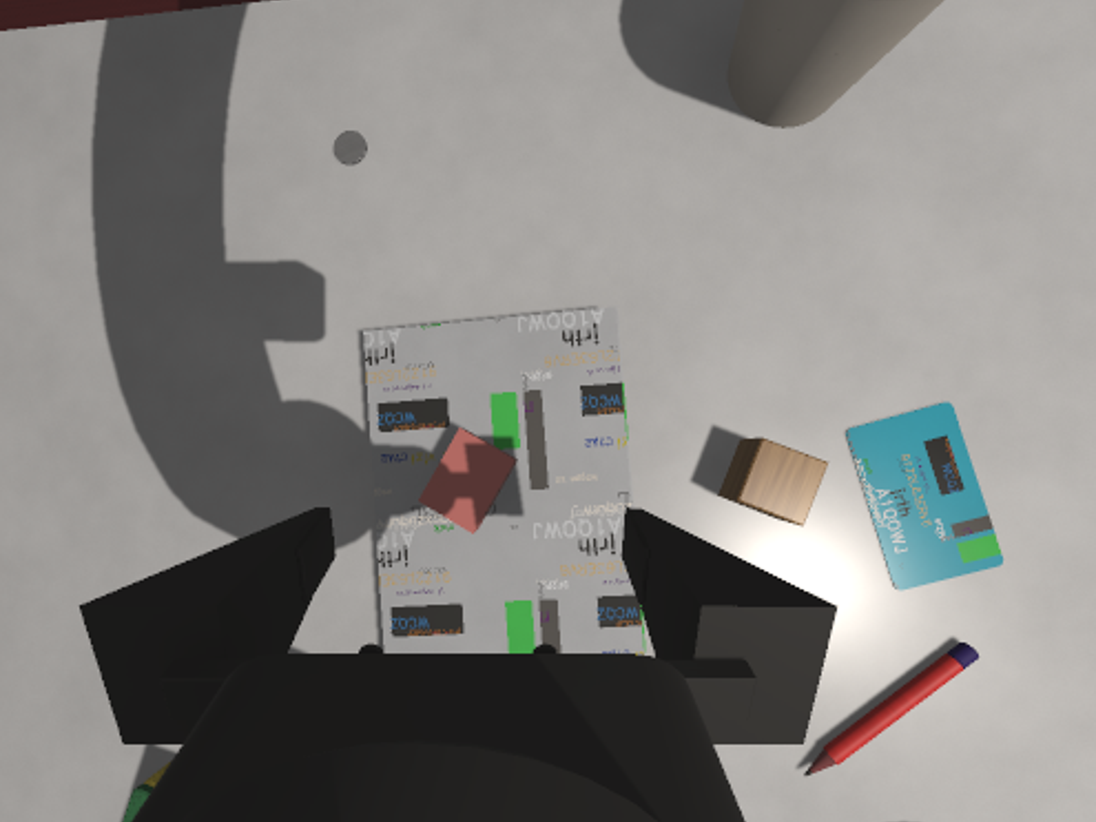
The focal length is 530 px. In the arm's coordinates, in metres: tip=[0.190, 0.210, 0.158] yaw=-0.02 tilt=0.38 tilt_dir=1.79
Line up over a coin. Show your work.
Coin: at (350, 147)
Where the gripper would land: (508, 504)
Error right in the image ≈ -0.093 m
Error up in the image ≈ 0.200 m
Image right, in the arm's axes = (cos(yaw), sin(yaw)) = (cos(-0.02), sin(-0.02)) = (1.000, -0.020)
Image up, in the arm's axes = (-sin(yaw), cos(yaw)) = (0.020, 1.000)
Move = error right × image right + error up × image up = -0.093 × (1.000, -0.020) + 0.200 × (0.020, 1.000) = (-0.089, 0.202) m
Target = tip + move = (0.190, 0.210) + (-0.089, 0.202) = (0.101, 0.412) m
Distance to move = √((-0.089)² + 0.202²) = 0.221 m
Lined up already (within 0.02 m)? 0.221 ≥ 0.02, so no
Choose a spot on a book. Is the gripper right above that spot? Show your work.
Book: at (539, 512)
Where the gripper would land: (508, 504)
Error right in the image ≈ 0.016 m
Error up in the image ≈ -0.005 m
Image right, in the arm's axes = (cos(yaw), sin(yaw)) = (cos(-0.02), sin(-0.02)) = (1.000, -0.020)
Image up, in the arm's axes = (-sin(yaw), cos(yaw)) = (0.020, 1.000)
Move = error right × image right + error up × image up = 0.016 × (1.000, -0.020) + (-0.005) × (0.020, 1.000) = (0.016, -0.005) m
Target = tip + move = (0.190, 0.210) + (0.016, -0.005) = (0.206, 0.205) m
Distance to move = √(0.016² + (-0.005)²) = 0.017 m
Lined up (within 0.02 m)? 0.017 < 0.02, so yes
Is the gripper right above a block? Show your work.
Block: at (468, 479)
Where the gripper would land: (508, 504)
Error right in the image ≈ -0.018 m
Error up in the image ≈ 0.013 m
Image right, in the arm's axes = (cos(yaw), sin(yaw)) = (cos(-0.02), sin(-0.02)) = (1.000, -0.020)
Image up, in the arm's axes = (-sin(yaw), cos(yaw)) = (0.020, 1.000)
Move = error right × image right + error up × image up = -0.018 × (1.000, -0.020) + 0.013 × (0.020, 1.000) = (-0.018, 0.013) m
Target = tip + move = (0.190, 0.210) + (-0.018, 0.013) = (0.172, 0.223) m
Distance to move = √((-0.018)² + 0.013²) = 0.022 m
Lined up (within 0.02 m)? 0.022 ≥ 0.02, so no
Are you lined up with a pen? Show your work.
Pen: at (895, 707)
Where the gripper would land: (508, 504)
Error right in the image ≈ 0.191 m
Error up in the image ≈ -0.099 m
Image right, in the arm's axes = (cos(yaw), sin(yaw)) = (cos(-0.02), sin(-0.02)) = (1.000, -0.020)
Image up, in the arm's axes = (-sin(yaw), cos(yaw)) = (0.020, 1.000)
Move = error right × image right + error up × image up = 0.191 × (1.000, -0.020) + (-0.099) × (0.020, 1.000) = (0.189, -0.103) m
Target = tip + move = (0.190, 0.210) + (0.189, -0.103) = (0.379, 0.107) m
Distance to move = √(0.189² + (-0.103)²) = 0.215 m
Lined up (within 0.02 m)? 0.215 ≥ 0.02, so no
